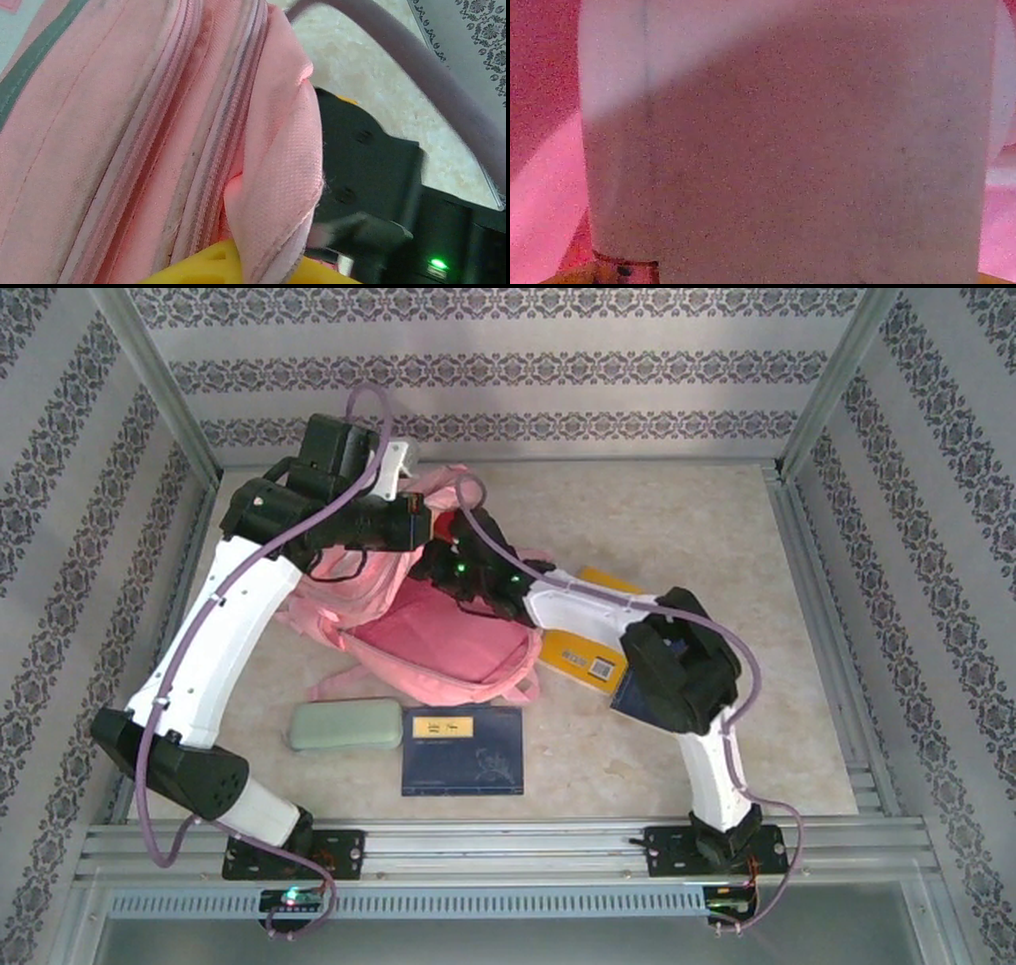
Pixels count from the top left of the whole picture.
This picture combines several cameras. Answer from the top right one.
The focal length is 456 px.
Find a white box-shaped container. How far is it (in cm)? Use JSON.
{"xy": [788, 149], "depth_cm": 6.5}
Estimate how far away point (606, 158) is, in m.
0.07
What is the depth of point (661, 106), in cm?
6.4
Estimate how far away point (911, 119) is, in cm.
6.4
